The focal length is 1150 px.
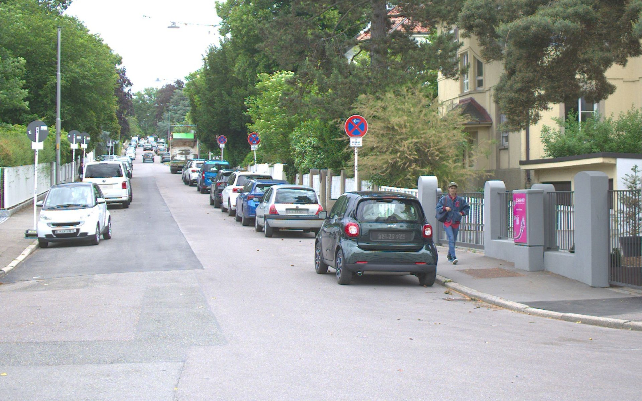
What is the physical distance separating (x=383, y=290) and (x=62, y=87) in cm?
4857

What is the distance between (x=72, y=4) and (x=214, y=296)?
59.4m

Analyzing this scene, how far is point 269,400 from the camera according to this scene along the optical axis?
8.38 m

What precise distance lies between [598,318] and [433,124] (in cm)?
2003

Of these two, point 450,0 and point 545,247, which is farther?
point 450,0

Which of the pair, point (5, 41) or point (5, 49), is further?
point (5, 49)

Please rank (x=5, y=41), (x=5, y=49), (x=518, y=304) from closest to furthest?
(x=518, y=304)
(x=5, y=41)
(x=5, y=49)

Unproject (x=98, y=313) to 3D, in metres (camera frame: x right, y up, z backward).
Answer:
(-2.80, -1.48, -14.53)

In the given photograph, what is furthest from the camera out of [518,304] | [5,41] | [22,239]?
[5,41]

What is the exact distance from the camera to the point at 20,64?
5555 cm

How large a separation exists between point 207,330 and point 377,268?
20.4 ft

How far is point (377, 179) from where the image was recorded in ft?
117

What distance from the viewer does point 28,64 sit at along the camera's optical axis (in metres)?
55.2

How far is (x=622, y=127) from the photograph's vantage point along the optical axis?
3683 centimetres

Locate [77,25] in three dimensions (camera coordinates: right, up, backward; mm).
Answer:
(-13578, 9524, -64337)

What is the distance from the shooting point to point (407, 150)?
3468 centimetres

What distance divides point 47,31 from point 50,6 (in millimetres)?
3825

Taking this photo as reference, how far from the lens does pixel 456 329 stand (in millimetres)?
13576

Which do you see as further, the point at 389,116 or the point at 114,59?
the point at 114,59

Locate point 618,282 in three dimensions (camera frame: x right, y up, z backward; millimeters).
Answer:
(4706, -1349, -17997)

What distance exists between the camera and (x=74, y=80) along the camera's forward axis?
208 feet

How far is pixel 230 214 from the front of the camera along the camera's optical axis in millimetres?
43468

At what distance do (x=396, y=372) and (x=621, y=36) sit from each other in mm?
8760
